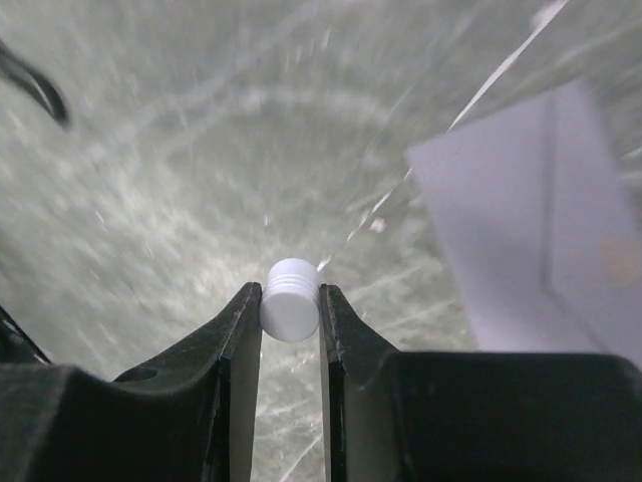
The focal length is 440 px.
Need to know how much deeper point (369, 102) is than point (176, 422).
(A) 160 millimeters (B) 234 millimeters
(B) 234 millimeters
I want to know how far point (210, 40) is from the camera.
(A) 512 millimeters (B) 861 millimeters (C) 304 millimeters (D) 1448 millimeters
(C) 304 millimeters
So how far away from us is point (612, 156) in this picture?
(A) 124 millimeters (B) 263 millimeters
(B) 263 millimeters
